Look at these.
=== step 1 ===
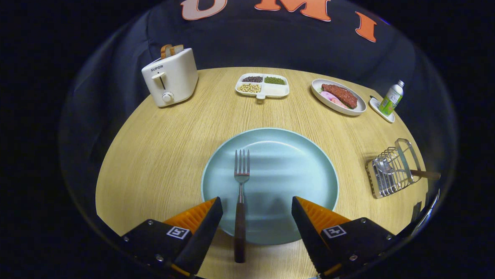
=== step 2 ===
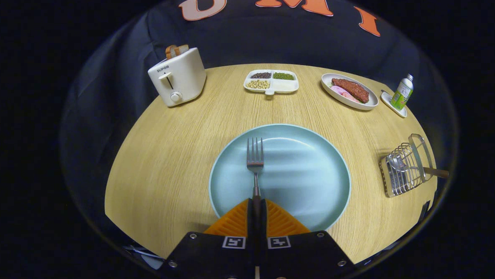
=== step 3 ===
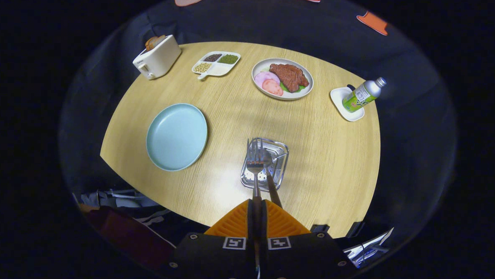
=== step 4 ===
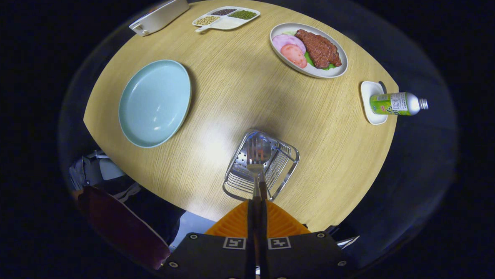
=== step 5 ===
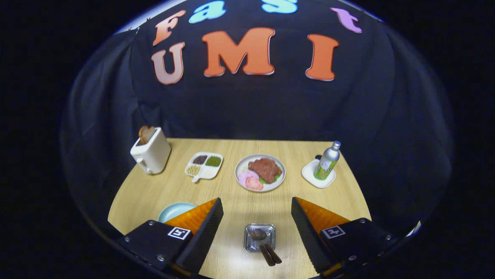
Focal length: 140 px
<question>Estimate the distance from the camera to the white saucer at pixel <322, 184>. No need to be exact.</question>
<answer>44 centimetres</answer>
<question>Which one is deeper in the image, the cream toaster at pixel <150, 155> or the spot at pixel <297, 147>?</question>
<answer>The spot at pixel <297, 147></answer>
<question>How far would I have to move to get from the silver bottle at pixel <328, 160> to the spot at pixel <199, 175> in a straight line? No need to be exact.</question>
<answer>49 centimetres</answer>
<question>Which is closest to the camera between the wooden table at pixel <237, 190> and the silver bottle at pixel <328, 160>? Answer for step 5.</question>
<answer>The silver bottle</answer>
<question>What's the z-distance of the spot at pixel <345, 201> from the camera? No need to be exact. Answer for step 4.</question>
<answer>29 centimetres</answer>
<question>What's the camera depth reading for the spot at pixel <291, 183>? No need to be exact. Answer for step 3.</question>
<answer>31 centimetres</answer>
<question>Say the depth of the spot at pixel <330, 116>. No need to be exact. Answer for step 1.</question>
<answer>31 centimetres</answer>
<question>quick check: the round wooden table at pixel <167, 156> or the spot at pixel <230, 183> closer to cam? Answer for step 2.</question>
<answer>The spot at pixel <230, 183></answer>
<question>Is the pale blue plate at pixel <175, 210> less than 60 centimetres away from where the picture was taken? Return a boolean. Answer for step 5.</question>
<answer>True</answer>
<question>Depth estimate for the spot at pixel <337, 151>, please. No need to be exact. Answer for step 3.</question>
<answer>33 centimetres</answer>
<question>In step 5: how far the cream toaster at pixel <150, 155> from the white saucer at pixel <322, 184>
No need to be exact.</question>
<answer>71 centimetres</answer>
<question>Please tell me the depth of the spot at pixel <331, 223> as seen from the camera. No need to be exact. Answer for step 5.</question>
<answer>7 centimetres</answer>
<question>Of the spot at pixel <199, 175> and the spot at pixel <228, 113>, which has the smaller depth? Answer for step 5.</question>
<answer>The spot at pixel <199, 175></answer>
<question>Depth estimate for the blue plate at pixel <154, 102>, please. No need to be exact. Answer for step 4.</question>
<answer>24 centimetres</answer>
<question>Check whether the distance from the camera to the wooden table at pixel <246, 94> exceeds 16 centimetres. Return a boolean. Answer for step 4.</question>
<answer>True</answer>
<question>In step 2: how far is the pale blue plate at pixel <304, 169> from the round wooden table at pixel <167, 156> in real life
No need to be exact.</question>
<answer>26 centimetres</answer>
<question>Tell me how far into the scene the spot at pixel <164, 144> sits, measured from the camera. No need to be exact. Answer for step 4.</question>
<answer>26 centimetres</answer>
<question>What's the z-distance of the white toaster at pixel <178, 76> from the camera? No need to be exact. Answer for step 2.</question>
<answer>29 centimetres</answer>
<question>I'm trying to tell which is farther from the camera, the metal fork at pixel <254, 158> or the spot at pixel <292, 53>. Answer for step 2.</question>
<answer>The spot at pixel <292, 53></answer>
